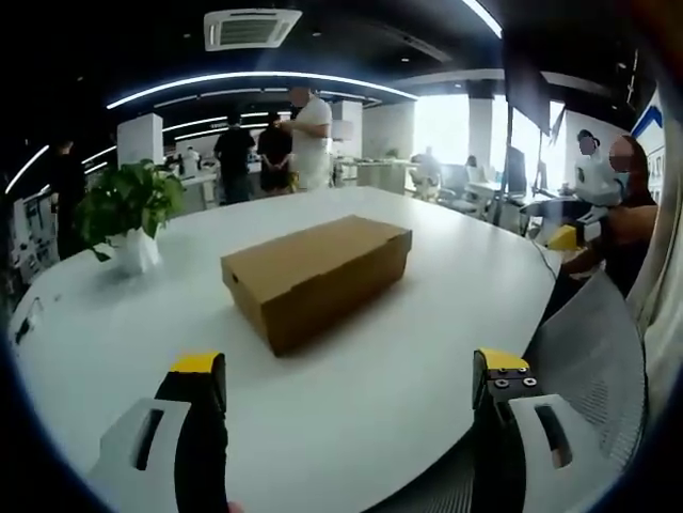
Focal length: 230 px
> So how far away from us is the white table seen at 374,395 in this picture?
21.7 centimetres
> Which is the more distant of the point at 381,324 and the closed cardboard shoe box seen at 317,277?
the point at 381,324
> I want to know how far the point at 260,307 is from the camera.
21.8 centimetres
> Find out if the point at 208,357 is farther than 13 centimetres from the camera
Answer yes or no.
no
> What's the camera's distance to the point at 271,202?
101.4 centimetres
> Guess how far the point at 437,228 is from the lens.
71.5 centimetres
